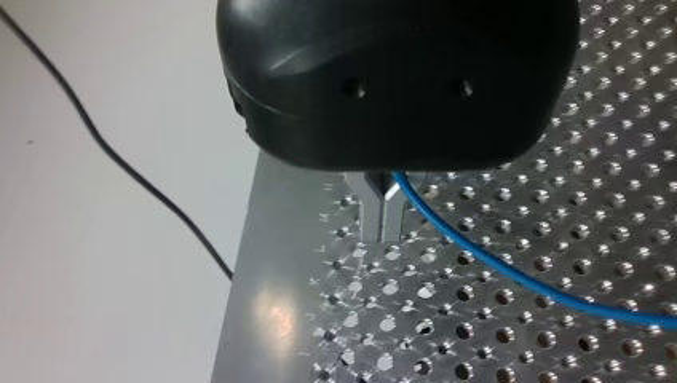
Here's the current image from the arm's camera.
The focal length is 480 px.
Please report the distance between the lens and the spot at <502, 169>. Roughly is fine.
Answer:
Roughly 29 cm.
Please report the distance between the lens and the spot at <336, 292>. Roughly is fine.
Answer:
Roughly 27 cm.
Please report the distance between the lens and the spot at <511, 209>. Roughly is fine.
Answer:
Roughly 28 cm.
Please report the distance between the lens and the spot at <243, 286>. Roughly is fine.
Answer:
Roughly 28 cm.
